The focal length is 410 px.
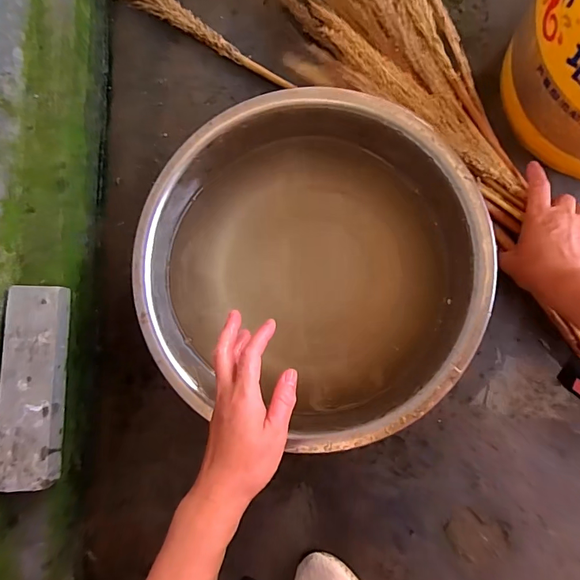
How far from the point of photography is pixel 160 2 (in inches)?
23.31

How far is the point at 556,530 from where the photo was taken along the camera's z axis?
0.489m

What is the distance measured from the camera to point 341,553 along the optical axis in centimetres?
53.8

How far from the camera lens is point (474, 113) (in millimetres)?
491

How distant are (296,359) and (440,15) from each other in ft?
1.558

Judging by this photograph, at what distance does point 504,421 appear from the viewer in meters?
0.499

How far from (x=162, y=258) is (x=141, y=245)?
1.20 inches

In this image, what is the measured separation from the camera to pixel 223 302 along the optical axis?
1.739 ft

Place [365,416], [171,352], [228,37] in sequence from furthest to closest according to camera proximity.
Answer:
[228,37] → [171,352] → [365,416]

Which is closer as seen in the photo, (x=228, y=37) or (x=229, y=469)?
(x=229, y=469)

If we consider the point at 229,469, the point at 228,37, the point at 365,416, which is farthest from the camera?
the point at 228,37

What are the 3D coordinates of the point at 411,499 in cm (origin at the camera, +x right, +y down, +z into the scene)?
(15.6, 26.9, 52.1)

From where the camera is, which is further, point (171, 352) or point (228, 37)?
point (228, 37)

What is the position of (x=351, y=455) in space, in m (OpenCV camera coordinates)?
(0.081, 0.219, 0.538)

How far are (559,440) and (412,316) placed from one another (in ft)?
0.759

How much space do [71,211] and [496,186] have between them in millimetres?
539

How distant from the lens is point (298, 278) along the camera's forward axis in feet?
1.799

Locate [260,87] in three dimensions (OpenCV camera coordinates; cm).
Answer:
(-4.2, -28.8, 58.1)

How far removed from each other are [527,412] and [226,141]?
48.5cm

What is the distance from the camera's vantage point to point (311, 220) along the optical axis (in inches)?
21.08

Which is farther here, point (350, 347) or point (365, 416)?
point (350, 347)

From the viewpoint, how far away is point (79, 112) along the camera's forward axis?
57.3 cm

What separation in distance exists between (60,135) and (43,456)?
1.349 ft
